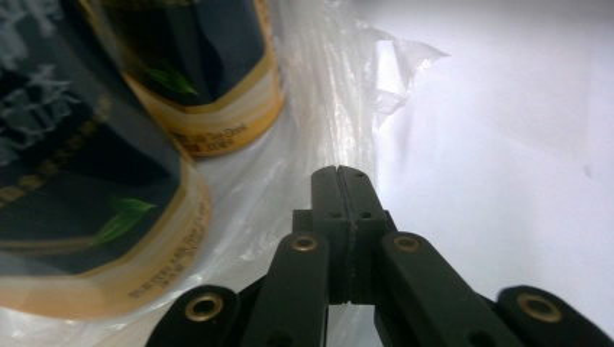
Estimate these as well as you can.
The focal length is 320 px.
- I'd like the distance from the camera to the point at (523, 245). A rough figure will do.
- 0.11 metres
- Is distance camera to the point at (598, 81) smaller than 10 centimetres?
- nope
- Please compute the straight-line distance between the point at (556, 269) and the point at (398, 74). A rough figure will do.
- 0.10 metres
